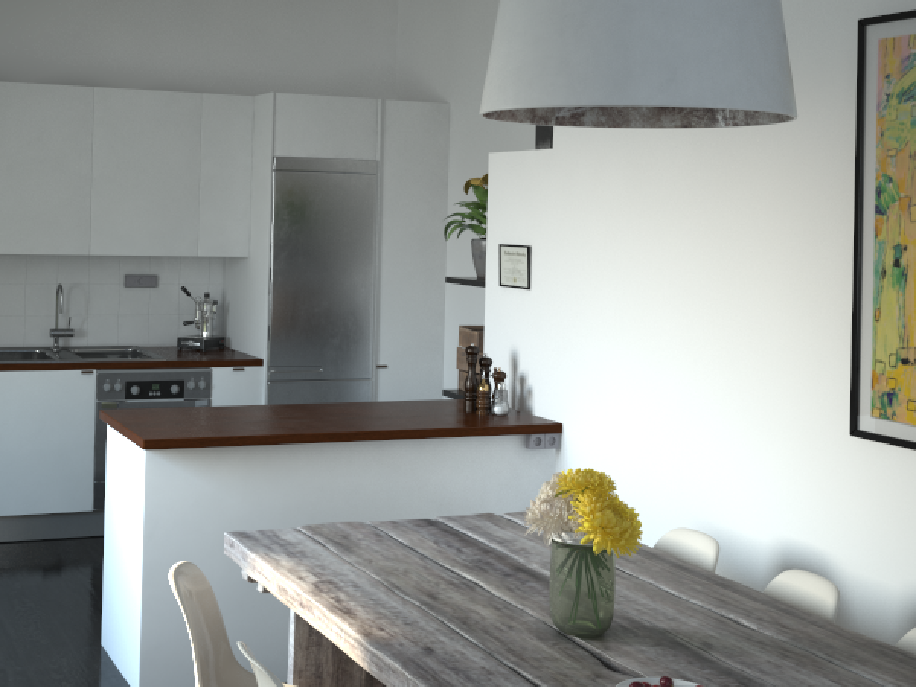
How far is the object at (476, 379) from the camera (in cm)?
558.4
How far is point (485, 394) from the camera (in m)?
5.473
